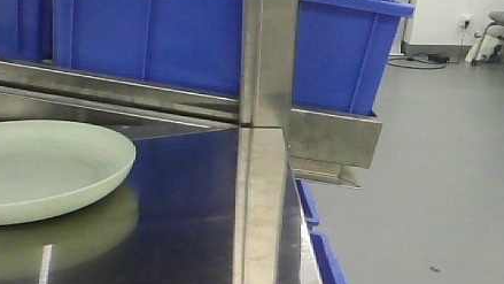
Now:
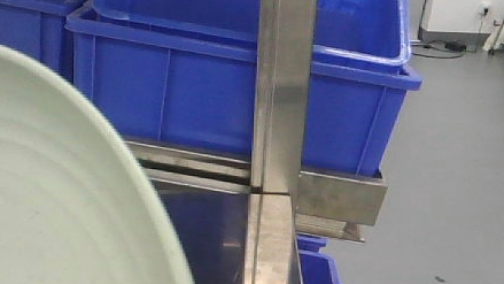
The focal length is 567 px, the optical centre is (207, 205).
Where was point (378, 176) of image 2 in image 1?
[372, 115]
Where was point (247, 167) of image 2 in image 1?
[235, 106]
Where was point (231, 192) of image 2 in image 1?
[220, 129]
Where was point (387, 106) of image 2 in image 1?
[380, 35]
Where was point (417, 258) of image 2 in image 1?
[410, 250]
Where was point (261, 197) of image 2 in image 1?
[251, 131]
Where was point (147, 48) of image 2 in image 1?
out of view
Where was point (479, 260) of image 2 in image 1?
[473, 250]
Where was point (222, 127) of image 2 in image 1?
[208, 64]
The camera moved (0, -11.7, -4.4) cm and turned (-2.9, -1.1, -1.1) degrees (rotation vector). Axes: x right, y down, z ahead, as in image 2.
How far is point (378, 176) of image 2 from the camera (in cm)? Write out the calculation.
In image 1: (372, 115)
Lens distortion: small
Corrected for the turn = (372, 115) rotated by (2.9, 1.1, 1.1) degrees = (387, 88)
Shift in y = 88 - 176 = -88 px
Pixels from centre = 88 - 205 = -117 px
Depth = (focal length * move down - pixels from centre * move ahead) / shift = (567 * (-11.7) - (-117) * (-4.4)) / (-88) = (-6633.9 - 514.8) / (-88) = -7148.7 / (-88) = 81.2 cm
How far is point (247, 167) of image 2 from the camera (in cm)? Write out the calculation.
In image 1: (235, 106)
Lens distortion: small
Corrected for the turn = (235, 106) rotated by (2.9, 1.1, 1.1) degrees = (248, 77)
Shift in y = 77 - 167 = -90 px
Pixels from centre = 77 - 205 = -128 px
Depth = (focal length * move down - pixels from centre * move ahead) / shift = (567 * (-11.7) - (-128) * (-4.4)) / (-90) = (-6633.9 - 563.2) / (-90) = -7197.1 / (-90) = 80.0 cm
